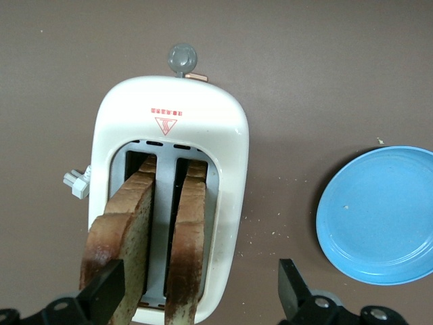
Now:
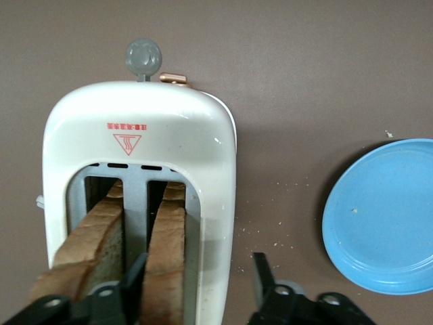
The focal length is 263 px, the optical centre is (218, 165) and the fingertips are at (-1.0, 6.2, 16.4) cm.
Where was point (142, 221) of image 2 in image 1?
[169, 191]
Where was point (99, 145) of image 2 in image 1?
[142, 125]
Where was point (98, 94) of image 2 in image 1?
[145, 84]
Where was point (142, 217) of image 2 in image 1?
[169, 188]
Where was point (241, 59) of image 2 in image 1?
[255, 66]
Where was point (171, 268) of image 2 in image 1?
[195, 221]
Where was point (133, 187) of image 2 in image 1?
[165, 162]
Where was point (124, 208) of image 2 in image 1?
[155, 179]
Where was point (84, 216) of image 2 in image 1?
[123, 183]
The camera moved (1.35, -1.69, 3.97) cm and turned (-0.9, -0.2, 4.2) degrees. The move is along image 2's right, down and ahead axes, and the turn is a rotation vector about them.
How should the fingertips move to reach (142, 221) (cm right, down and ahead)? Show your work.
Match in image 1: (169, 191)
Lens distortion: small
Corrected for the turn = (169, 191) rotated by (0.9, 0.2, -4.2) degrees = (172, 190)
Disparity in y = 190 - 221 = -31 px
Pixels from centre = 190 - 165 = 25 px
Depth = (focal length * move down - pixels from centre * move ahead) / disparity = (263 * (-1.69) - 25 * 3.97) / (-31) = (-444.47 - 99.25) / (-31) = -543.72 / (-31) = 17.5 cm
Right of the camera = (x - centre x) * depth / focal length = (142 - 218) * 17.5 / 263 = -5.1 cm
Down from the camera = (y - centre y) * depth / focal length = (221 - 165) * 17.5 / 263 = 3.7 cm
Offset = (right, down, depth) - fingertips = (-5.1, 3.7, 17.5) - (-1.0, 6.2, 16.4) = (-4.1, -2.5, 1.1) cm
Between the fingers? no
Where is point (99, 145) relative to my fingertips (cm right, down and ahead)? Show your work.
Match in image 1: (142, 125)
Lens distortion: small
Corrected for the turn = (142, 125) rotated by (0.9, 0.2, -4.2) degrees = (140, 126)
Disparity in x = 140 - 99 = 41 px
Pixels from centre = 140 - 218 = -78 px
Depth = (focal length * move right - pixels from centre * move ahead) / disparity = (263 * 1.35 - (-78) * 3.97) / 41 = (355.05 - (-309.66)) / 41 = 664.71 / 41 = 16.2 cm
Right of the camera = (x - centre x) * depth / focal length = (99 - 218) * 16.2 / 263 = -7.3 cm
Down from the camera = (y - centre y) * depth / focal length = (145 - 165) * 16.2 / 263 = -1.2 cm
Offset = (right, down, depth) - fingertips = (-7.3, -1.2, 16.2) - (-1.0, 6.2, 16.4) = (-6.3, -7.4, -0.2) cm
Between the fingers? no
